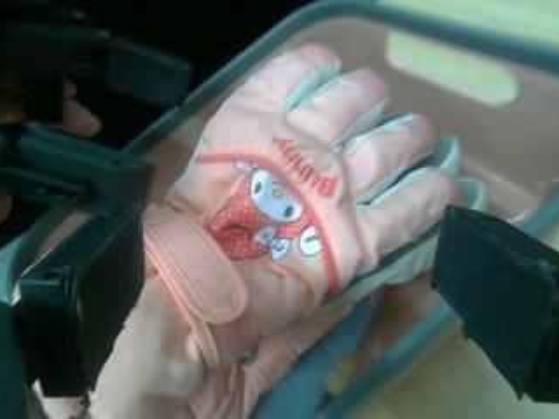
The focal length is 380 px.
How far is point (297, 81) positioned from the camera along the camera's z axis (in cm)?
17.3

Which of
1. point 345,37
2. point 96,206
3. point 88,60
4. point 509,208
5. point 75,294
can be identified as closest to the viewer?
point 75,294

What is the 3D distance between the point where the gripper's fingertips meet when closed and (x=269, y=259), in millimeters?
34

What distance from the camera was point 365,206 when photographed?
0.508 feet

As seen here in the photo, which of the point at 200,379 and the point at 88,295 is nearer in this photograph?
the point at 88,295

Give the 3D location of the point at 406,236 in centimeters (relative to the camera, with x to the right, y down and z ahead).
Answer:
(5.0, 1.1, 15.5)

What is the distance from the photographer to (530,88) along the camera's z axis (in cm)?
17.7

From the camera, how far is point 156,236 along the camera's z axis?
0.13m

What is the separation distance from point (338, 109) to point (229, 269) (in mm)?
87

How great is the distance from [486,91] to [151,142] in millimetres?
191

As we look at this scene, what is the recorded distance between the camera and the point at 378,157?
164 millimetres

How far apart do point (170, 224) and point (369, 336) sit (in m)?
0.13

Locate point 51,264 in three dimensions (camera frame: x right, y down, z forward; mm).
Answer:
(-39, 9, 62)

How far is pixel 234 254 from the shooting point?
14.1cm

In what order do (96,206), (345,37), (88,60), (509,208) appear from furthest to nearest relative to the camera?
(345,37) > (509,208) > (88,60) > (96,206)

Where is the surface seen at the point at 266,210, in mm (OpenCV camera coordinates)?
(-5, 0, 148)

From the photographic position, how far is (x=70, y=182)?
0.11m

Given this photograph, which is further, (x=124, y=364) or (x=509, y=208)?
(x=509, y=208)

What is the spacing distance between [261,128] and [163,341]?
89 millimetres

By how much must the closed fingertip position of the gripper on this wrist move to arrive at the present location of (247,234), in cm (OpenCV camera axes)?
(-1.3, 0.3, 3.3)

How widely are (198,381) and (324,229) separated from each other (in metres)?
0.07

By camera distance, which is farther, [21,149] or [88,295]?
[21,149]

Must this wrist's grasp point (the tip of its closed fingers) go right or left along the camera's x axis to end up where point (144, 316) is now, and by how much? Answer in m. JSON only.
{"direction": "left", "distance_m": 0.043}

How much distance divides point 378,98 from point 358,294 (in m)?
0.09

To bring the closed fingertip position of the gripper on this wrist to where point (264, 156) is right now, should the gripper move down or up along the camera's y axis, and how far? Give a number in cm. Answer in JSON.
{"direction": "up", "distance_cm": 2.8}

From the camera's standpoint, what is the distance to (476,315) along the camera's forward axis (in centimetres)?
8.1

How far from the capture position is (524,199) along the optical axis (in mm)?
220
